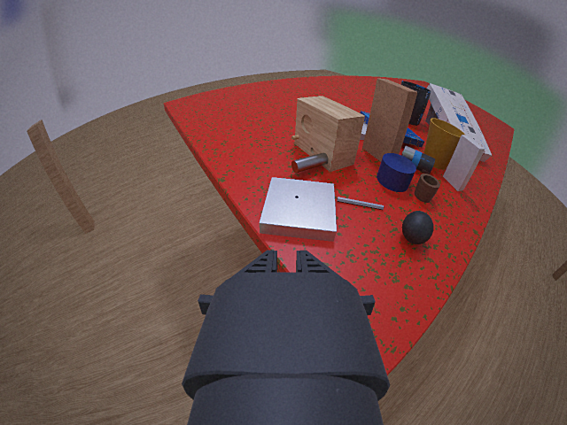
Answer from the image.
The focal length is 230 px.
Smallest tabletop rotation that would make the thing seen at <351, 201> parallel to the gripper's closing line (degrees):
12 deg
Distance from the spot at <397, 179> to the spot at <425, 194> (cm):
5 centimeters
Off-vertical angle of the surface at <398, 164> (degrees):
90 deg
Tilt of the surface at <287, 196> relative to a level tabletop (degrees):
0 deg
